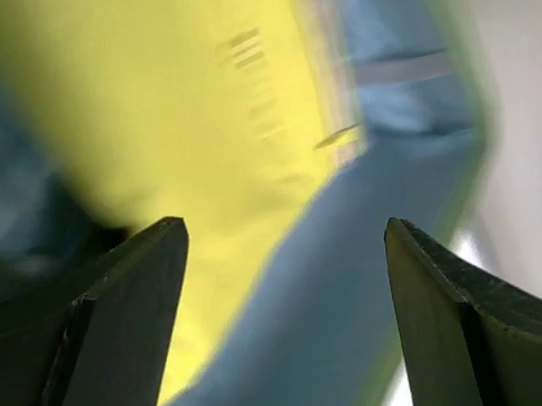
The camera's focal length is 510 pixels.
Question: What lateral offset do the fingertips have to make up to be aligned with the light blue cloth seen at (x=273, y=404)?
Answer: 0.019 m to the left

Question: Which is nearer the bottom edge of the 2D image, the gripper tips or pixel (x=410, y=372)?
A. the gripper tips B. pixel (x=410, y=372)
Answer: B

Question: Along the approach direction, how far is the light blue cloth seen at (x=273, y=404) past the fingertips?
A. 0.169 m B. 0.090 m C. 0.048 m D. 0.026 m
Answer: D

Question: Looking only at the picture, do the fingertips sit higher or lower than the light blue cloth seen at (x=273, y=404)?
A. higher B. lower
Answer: A

